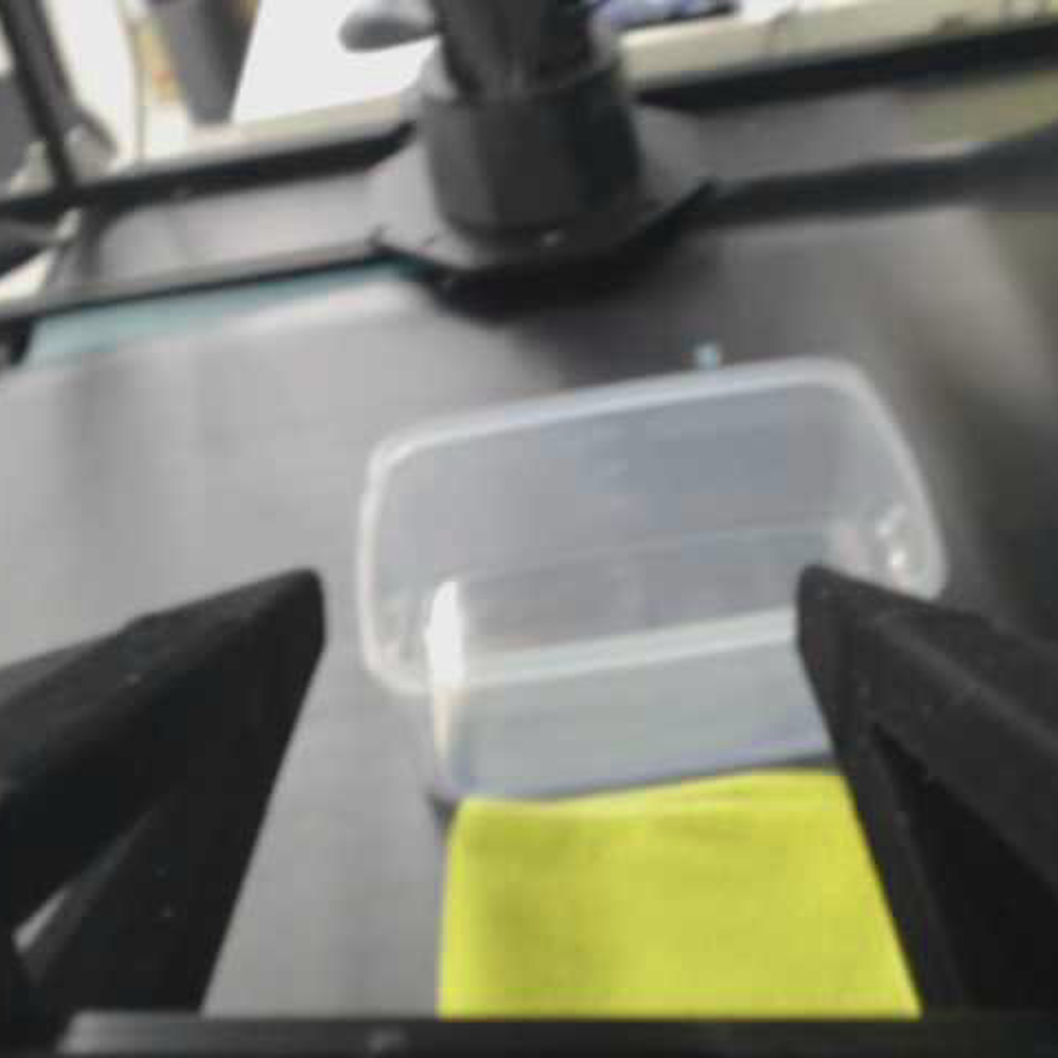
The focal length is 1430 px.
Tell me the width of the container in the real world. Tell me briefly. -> Around 6.9 in across.
